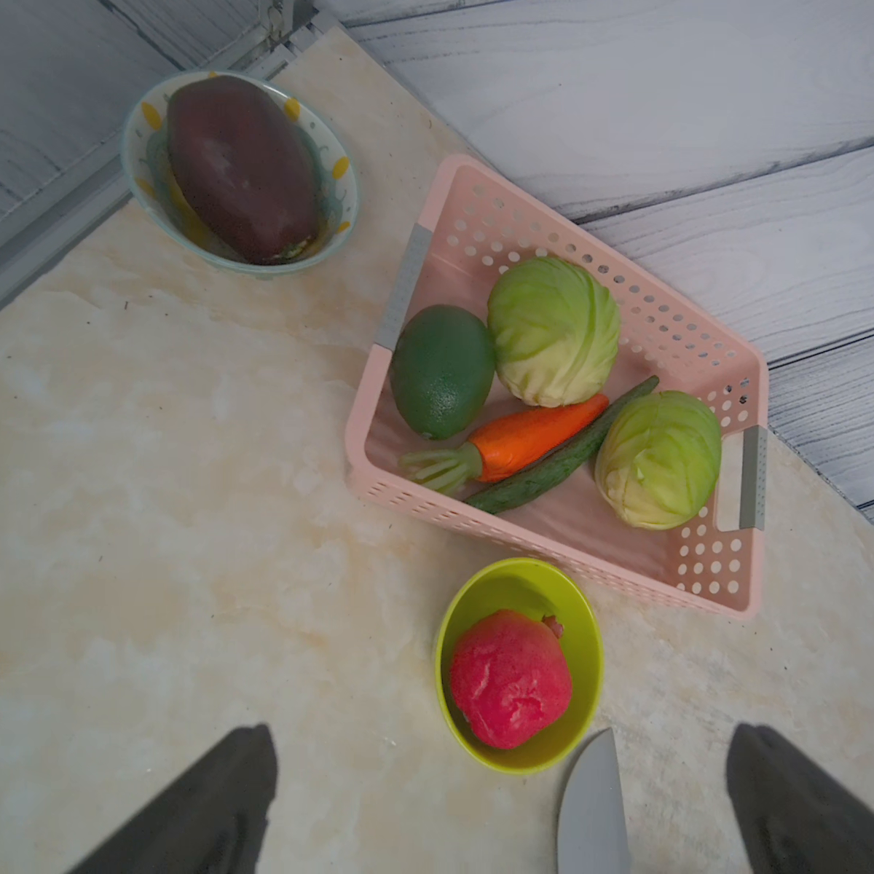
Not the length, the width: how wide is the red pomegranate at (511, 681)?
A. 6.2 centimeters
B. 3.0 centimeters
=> A.
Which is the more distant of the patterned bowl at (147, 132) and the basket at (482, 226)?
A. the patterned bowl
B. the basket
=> B.
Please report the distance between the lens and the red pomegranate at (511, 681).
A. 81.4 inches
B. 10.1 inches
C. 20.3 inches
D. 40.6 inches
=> B.
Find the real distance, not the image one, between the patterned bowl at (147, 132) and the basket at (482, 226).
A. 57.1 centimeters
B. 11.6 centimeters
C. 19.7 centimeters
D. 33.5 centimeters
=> C.
